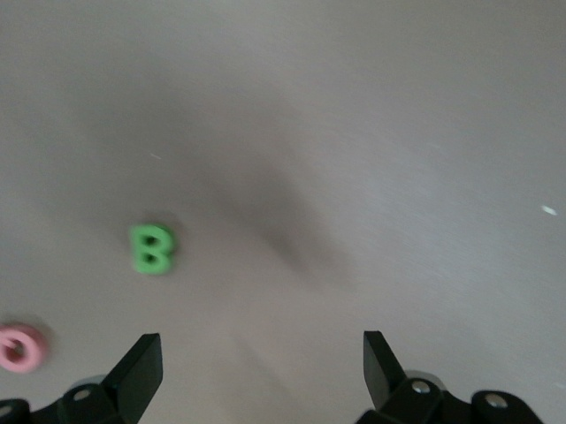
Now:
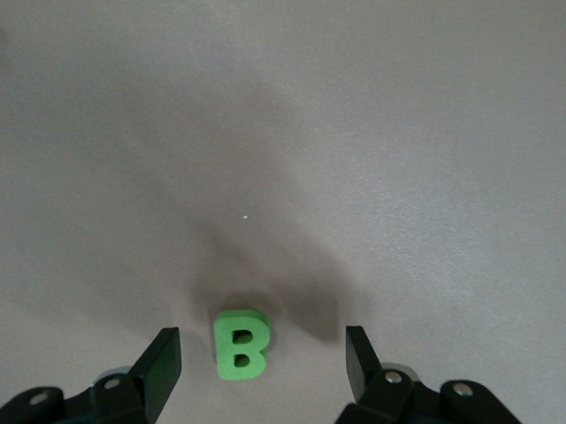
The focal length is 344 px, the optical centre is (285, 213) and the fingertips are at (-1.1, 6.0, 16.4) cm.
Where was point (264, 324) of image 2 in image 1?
[168, 234]
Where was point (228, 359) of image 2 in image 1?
[142, 257]
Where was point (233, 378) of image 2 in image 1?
[146, 272]
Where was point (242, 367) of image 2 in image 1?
[152, 264]
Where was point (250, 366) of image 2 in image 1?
[159, 264]
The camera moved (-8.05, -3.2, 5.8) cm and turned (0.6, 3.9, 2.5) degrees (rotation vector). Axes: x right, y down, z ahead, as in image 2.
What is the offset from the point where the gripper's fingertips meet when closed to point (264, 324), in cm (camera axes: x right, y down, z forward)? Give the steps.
Same point in image 1: (168, 234)
Lens distortion: small
Without the rotation = (168, 234) rotated by (-0.6, -3.9, -2.5) degrees = (142, 244)
Shift in x = 142 − 264 = -122 px
Pixels from centre = 142 − 285 = -143 px
Depth = (focal length × move right − pixels from centre × move ahead) / shift = (344 × (-8.05) − (-143) × 5.8) / (-122) = (-2769.2 − (-829.4)) / (-122) = -1939.8 / (-122) = 15.9 cm
Right of the camera = (x − centre x) × depth / focal length = (264 − 285) × 15.9 / 344 = -1.0 cm
Down from the camera = (y − centre y) × depth / focal length = (324 − 213) × 15.9 / 344 = 5.1 cm
Offset = (right, down, depth) − fingertips = (-1.0, 5.1, 15.9) − (-1.1, 6.0, 16.4) = (0.1, -0.9, -0.5) cm
Between the fingers? yes
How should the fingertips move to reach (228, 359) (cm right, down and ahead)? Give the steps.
Same point in image 1: (142, 257)
Lens distortion: small
Without the rotation = (142, 257) rotated by (-0.6, -3.9, -2.5) degrees = (116, 269)
Shift in x = 116 − 228 = -112 px
Pixels from centre = 116 − 285 = -169 px
Depth = (focal length × move right − pixels from centre × move ahead) / shift = (344 × (-8.05) − (-169) × 5.8) / (-112) = (-2769.2 − (-980.2)) / (-112) = -1789 / (-112) = 16.0 cm
Right of the camera = (x − centre x) × depth / focal length = (228 − 285) × 16.0 / 344 = -2.7 cm
Down from the camera = (y − centre y) × depth / focal length = (359 − 213) × 16.0 / 344 = 6.8 cm
Offset = (right, down, depth) − fingertips = (-2.7, 6.8, 16.0) − (-1.1, 6.0, 16.4) = (-1.6, 0.8, -0.4) cm
Between the fingers? yes
